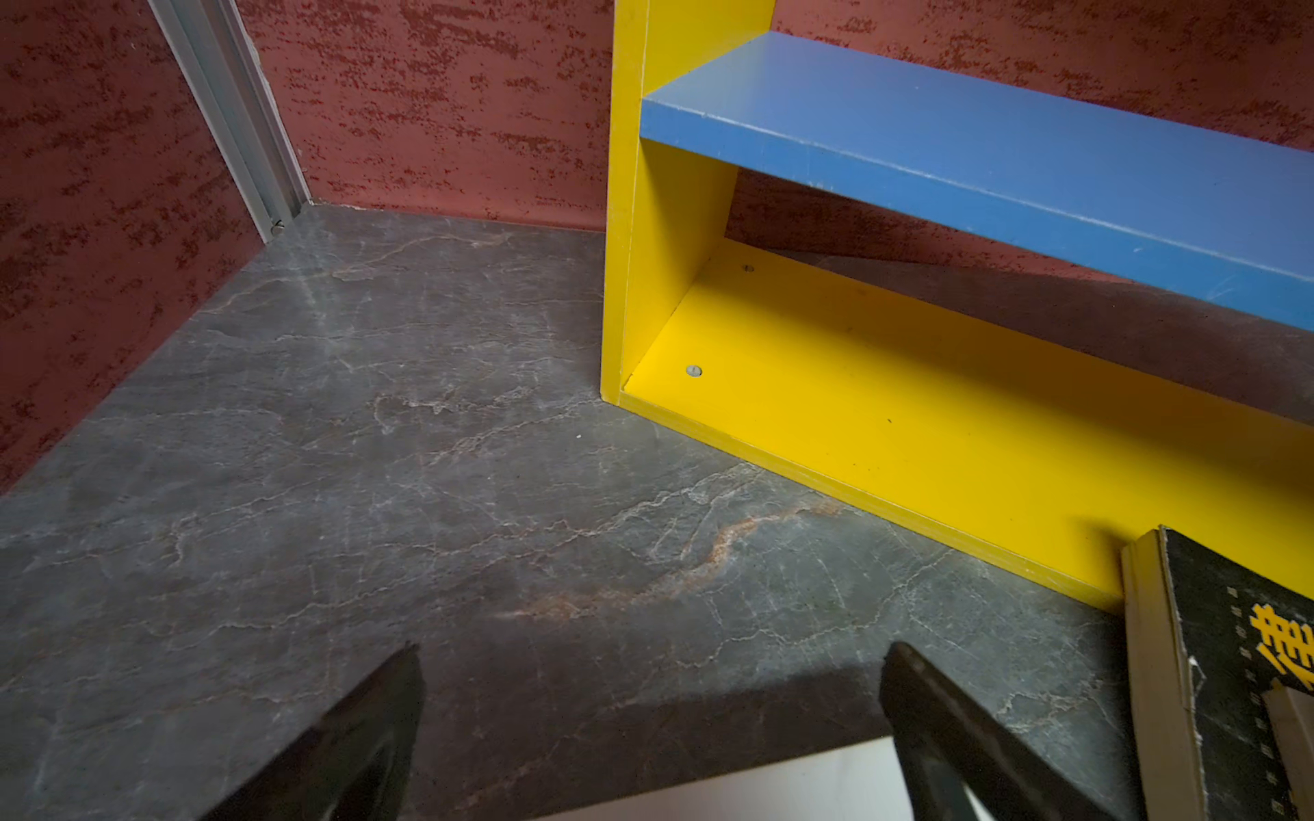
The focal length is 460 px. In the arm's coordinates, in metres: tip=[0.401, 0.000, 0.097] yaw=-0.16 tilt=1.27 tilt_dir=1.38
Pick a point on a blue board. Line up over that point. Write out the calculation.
Blue board: pixel (1174, 206)
Spot straight below the gripper: (621, 771)
Gap right in the image ≈ 0.165 m
Gap up in the image ≈ 0.115 m
Image right, in the arm's axes = (cos(yaw), sin(yaw)) = (cos(-0.16), sin(-0.16)) = (0.987, -0.159)
Image up, in the arm's axes = (-sin(yaw), cos(yaw)) = (0.159, 0.987)
Move = gap right * image right + gap up * image up = 0.165 * (0.987, -0.159) + 0.115 * (0.159, 0.987) = (0.181, 0.087) m
Target = tip + move = (0.401, 0.000) + (0.181, 0.087) = (0.582, 0.087) m
Distance to move = sqrt(0.181^2 + 0.087^2) = 0.201 m
Lined up before moving (within 0.02 m)? 0.201 >= 0.02, so no
